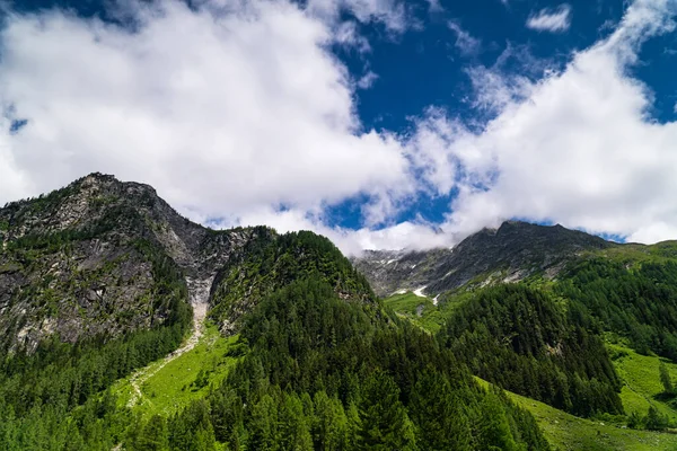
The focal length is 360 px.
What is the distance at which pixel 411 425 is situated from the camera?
74375 millimetres

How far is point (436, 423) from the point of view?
57.8 m

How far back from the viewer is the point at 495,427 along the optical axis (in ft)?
204

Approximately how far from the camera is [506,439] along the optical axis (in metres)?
60.4

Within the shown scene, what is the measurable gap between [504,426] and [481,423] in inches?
494

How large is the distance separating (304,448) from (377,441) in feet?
97.0

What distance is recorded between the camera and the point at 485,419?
68.8 meters

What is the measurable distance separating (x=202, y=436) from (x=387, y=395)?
161 ft

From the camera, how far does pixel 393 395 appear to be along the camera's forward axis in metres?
55.8

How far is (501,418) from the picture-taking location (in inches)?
2488

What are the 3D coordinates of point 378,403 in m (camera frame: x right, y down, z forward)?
(6.11, 27.09, 54.97)

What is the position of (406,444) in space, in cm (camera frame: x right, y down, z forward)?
(1068, 3433, 5641)

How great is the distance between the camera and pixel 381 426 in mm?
53812

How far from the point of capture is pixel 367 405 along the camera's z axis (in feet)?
184

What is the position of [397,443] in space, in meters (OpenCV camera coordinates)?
(8.66, 31.94, 52.75)
